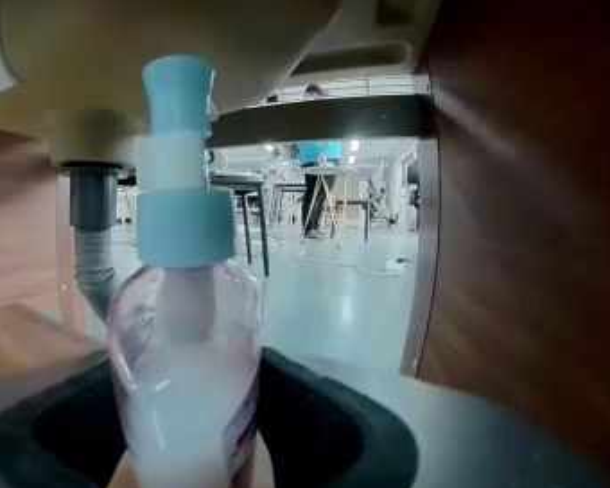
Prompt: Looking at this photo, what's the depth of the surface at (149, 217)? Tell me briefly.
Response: Approximately 5.7 cm.

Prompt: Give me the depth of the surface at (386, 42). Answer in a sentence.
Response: I'd estimate 24.5 cm.

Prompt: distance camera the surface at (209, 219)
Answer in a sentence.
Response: It's roughly 6.2 cm from the lens.

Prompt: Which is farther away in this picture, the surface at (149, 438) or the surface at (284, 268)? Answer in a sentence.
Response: The farther one is the surface at (284, 268).

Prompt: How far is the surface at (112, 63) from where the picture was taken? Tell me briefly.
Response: Roughly 10.1 cm from the viewpoint.

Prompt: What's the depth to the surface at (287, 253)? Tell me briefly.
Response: Maybe 180.6 cm.

